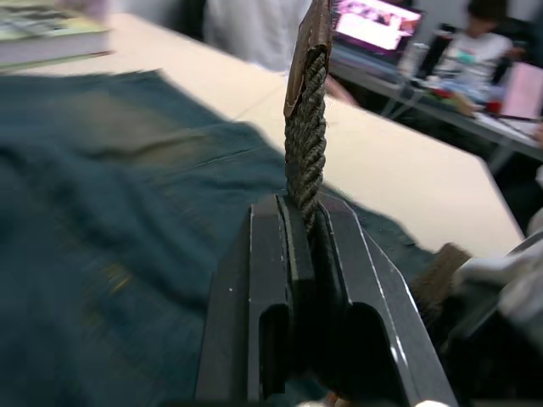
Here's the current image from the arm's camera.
[INFO] sensor-to-pixel (92,264) distance: 21.0 centimetres.
[INFO] pixel (169,131) depth estimate: 37.2 centimetres.
[INFO] camera range gap pixel (165,106) over pixel (317,275): 35.9 centimetres.
[INFO] pixel (319,289) camera distance: 6.7 centimetres.
[INFO] est. distance pixel (217,227) to pixel (317,275): 21.3 centimetres.
[INFO] nearer item, pixel (217,227) vs pixel (16,264): Pixel (16,264).
[INFO] pixel (169,131) / pixel (92,264) distance: 20.0 centimetres.
